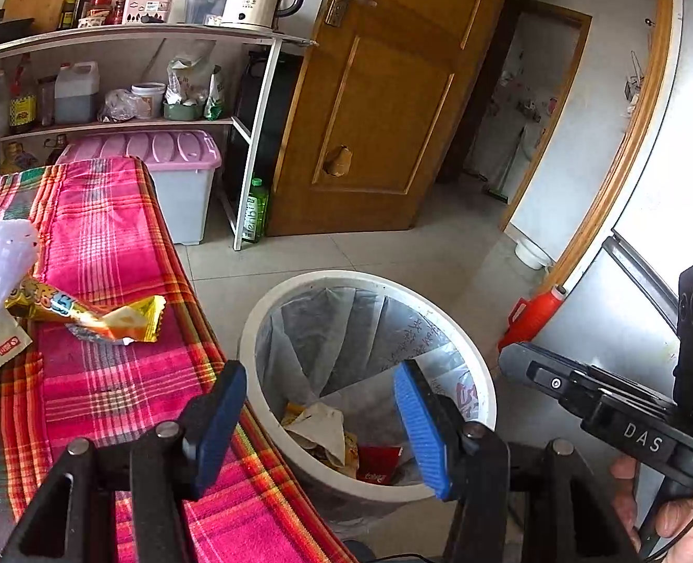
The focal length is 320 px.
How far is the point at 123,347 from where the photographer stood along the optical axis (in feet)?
0.50

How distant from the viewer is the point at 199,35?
61.4cm

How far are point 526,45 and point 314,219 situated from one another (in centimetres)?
303.7

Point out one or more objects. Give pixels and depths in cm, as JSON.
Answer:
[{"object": "red packet", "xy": [378, 464], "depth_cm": 33.2}, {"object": "yellow snack wrapper", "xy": [88, 316], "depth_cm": 12.4}, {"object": "crumpled cream wrapper", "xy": [320, 428], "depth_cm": 34.2}, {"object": "lilac-lidded storage box", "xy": [156, 154], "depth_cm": 77.9}, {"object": "table", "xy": [125, 384], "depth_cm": 13.7}, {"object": "bin", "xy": [480, 378], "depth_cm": 29.6}]

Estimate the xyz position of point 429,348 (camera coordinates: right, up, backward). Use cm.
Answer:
(9.7, -7.7, -35.9)

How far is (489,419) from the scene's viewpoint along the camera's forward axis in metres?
0.25

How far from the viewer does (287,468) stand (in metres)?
0.14

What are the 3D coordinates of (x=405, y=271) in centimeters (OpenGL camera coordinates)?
(24.8, 4.1, -132.8)

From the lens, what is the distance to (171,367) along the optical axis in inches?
6.16

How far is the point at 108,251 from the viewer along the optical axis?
0.20 m

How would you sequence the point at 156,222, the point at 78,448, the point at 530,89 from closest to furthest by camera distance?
1. the point at 78,448
2. the point at 156,222
3. the point at 530,89

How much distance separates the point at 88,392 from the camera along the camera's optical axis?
0.12m

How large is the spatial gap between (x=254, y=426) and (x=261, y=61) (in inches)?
50.53

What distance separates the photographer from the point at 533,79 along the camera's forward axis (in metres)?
2.46

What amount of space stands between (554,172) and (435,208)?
0.96 m

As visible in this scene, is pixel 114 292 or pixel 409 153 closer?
pixel 114 292

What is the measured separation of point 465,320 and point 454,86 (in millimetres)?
985

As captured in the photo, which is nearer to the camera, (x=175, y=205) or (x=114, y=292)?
(x=114, y=292)
